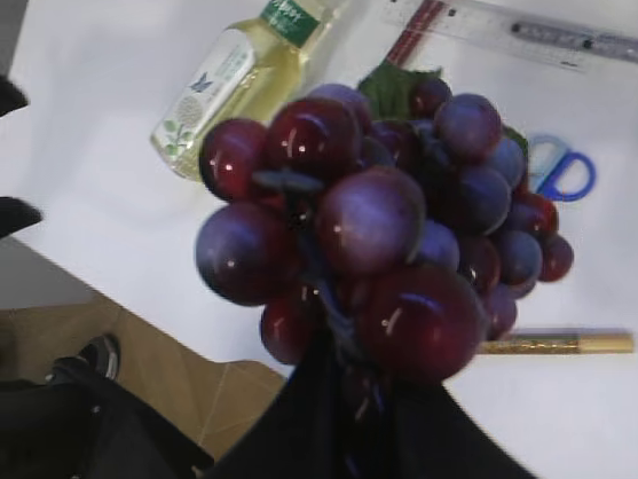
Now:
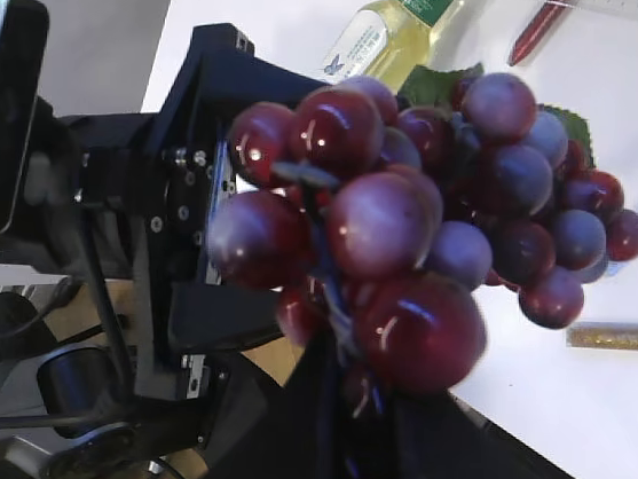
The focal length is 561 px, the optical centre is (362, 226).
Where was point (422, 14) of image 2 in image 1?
[289, 35]
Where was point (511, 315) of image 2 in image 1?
hidden
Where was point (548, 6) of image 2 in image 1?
[406, 33]
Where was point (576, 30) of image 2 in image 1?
[433, 56]
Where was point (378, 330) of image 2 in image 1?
moved
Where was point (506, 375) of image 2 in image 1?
hidden
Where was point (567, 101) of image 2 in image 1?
hidden
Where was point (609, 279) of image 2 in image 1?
hidden
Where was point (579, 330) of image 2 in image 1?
hidden
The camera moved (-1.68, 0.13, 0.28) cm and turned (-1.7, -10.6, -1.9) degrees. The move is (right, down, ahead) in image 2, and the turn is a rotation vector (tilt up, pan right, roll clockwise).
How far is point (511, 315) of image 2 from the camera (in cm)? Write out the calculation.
Match in image 1: hidden, so can't triangulate
Depth by eye ≈ 43.6 cm
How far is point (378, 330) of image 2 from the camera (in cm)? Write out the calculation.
Match in image 1: it moved, so can't triangulate
Depth by eye ≈ 8.7 cm
